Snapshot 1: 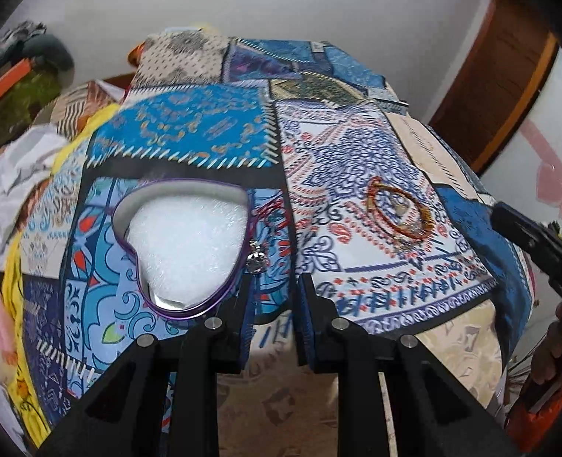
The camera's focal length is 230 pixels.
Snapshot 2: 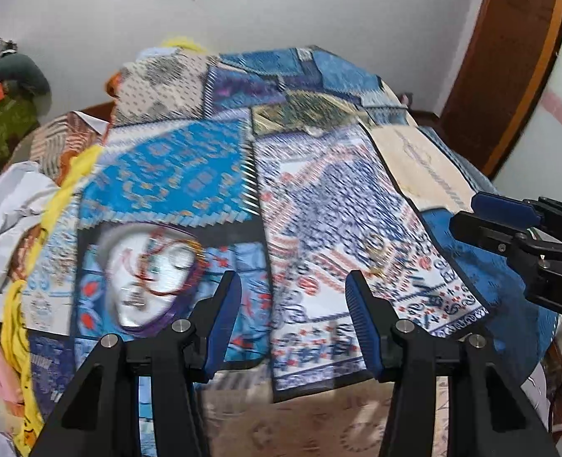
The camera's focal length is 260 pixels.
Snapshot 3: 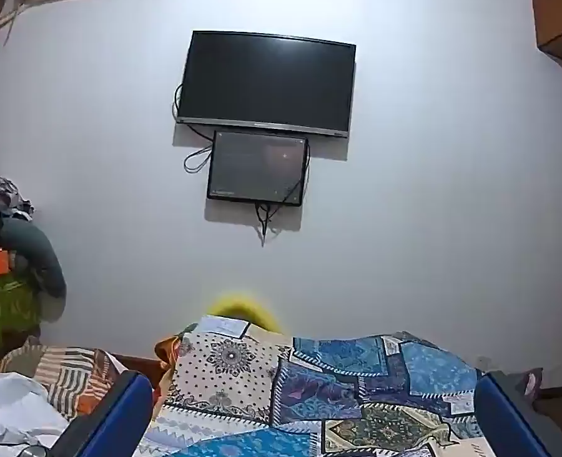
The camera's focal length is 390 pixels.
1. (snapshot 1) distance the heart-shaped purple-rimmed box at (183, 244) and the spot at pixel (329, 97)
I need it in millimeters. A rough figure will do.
About 410 millimetres
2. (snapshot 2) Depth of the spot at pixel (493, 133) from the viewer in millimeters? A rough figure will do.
About 1216 millimetres
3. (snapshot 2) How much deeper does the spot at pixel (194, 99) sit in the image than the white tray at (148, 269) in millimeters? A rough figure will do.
About 301 millimetres
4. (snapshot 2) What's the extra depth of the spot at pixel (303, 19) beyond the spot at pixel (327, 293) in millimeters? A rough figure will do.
About 898 millimetres
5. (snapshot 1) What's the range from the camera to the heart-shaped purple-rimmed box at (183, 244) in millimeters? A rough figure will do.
About 133 millimetres
